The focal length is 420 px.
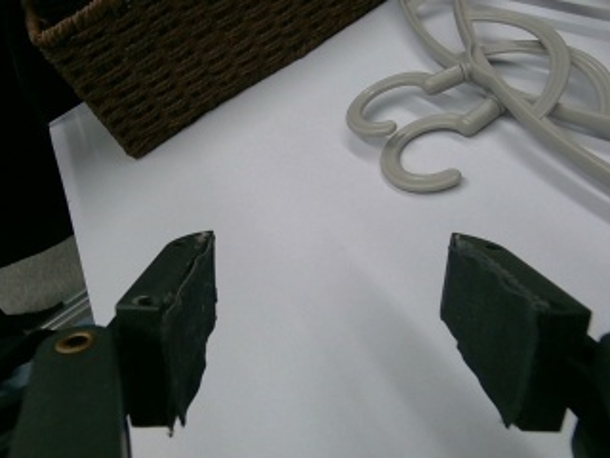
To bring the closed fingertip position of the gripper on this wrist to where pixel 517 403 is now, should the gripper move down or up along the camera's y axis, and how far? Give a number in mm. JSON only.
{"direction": "down", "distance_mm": 25}

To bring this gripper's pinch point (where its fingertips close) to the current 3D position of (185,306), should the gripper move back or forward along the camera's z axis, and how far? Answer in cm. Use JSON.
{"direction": "back", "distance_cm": 3.6}

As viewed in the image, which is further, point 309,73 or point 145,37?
point 309,73

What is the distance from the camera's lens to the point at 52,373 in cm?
5.9

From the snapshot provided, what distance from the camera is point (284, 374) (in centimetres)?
20.2

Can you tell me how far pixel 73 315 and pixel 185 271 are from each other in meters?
1.410

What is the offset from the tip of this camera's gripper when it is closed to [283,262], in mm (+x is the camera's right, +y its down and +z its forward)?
(-18, 13, 136)

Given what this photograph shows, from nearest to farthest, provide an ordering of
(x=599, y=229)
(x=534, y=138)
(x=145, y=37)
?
(x=599, y=229) → (x=534, y=138) → (x=145, y=37)

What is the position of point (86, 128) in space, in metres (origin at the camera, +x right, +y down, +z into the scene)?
(-0.255, -0.117, 0.471)

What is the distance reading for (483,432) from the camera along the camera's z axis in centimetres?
16.0

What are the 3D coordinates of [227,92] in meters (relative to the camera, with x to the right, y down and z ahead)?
(-0.074, -0.129, 0.390)

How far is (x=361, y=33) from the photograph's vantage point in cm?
39.6

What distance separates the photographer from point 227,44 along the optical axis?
368 mm

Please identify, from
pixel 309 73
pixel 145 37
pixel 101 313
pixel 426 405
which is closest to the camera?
pixel 426 405

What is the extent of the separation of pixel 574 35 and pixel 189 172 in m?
0.299

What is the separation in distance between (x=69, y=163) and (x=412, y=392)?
0.415 metres

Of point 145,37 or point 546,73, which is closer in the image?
point 546,73

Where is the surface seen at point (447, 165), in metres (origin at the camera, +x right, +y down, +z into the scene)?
(0.085, -0.039, 0.253)

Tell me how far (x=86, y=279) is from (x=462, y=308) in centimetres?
28.8

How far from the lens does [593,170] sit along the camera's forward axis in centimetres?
20.4

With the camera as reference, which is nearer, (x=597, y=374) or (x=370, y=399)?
(x=597, y=374)

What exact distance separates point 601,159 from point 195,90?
31.3 cm

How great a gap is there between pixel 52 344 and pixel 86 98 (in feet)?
1.085

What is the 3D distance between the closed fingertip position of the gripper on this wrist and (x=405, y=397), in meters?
0.099

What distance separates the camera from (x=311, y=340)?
0.687ft

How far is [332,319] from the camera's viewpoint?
0.698 feet

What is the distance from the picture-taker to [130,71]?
0.342 meters
